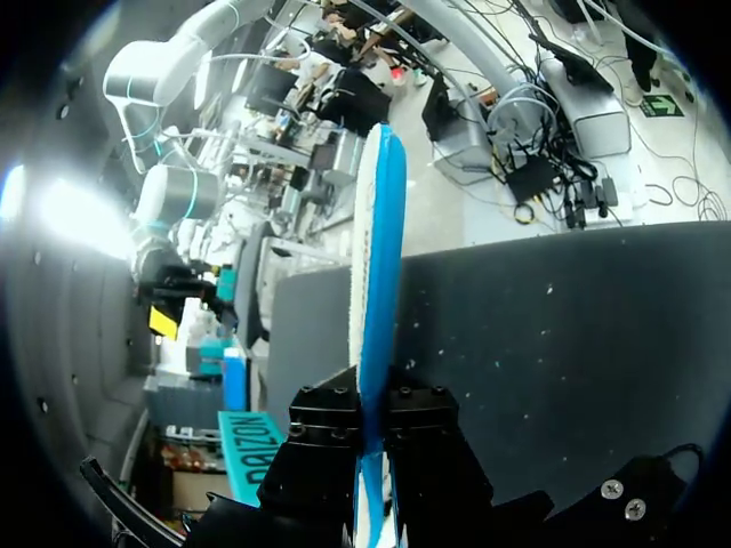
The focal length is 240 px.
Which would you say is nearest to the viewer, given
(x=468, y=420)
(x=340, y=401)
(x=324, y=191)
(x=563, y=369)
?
(x=340, y=401)

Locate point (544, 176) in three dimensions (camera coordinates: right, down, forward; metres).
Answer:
(0.604, -0.369, 0.634)

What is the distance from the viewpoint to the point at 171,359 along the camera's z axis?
362.5 cm

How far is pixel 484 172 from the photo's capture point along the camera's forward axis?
803 millimetres

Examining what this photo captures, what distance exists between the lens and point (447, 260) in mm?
209

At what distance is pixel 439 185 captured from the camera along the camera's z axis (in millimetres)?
1199

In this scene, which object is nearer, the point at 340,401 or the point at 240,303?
the point at 340,401

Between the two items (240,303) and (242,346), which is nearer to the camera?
(242,346)

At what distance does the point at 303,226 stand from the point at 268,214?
1.351m

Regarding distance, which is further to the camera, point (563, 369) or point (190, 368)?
point (190, 368)

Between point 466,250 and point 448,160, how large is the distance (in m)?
0.762

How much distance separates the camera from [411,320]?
0.230 metres

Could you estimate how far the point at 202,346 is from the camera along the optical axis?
148.2cm

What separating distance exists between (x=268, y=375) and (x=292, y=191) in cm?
282.9

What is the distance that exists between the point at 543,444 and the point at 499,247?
0.501 feet

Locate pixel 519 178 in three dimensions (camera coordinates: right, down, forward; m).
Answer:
(0.541, -0.378, 0.716)

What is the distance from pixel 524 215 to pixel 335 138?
1.667m

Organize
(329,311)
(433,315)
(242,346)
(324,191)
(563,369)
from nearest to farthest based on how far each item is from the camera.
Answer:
(563,369), (433,315), (329,311), (242,346), (324,191)

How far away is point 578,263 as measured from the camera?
0.115 metres

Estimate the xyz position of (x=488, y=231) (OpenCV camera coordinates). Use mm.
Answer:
(451, -194, 855)

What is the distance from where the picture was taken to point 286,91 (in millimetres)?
1445

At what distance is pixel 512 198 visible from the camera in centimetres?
77.1

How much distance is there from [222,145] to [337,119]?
96.8 centimetres
